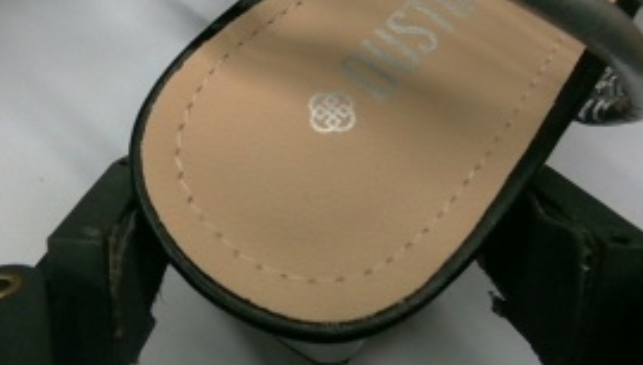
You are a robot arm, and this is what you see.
camera-to-surface at (298, 289) distance - 2.6 in
the surface at (472, 63)/the surface at (506, 328) farther from lens - the surface at (506, 328)
distance from the surface at (298, 289) to the surface at (506, 328) - 3.0 in
depth to the surface at (417, 134) - 3.0 in
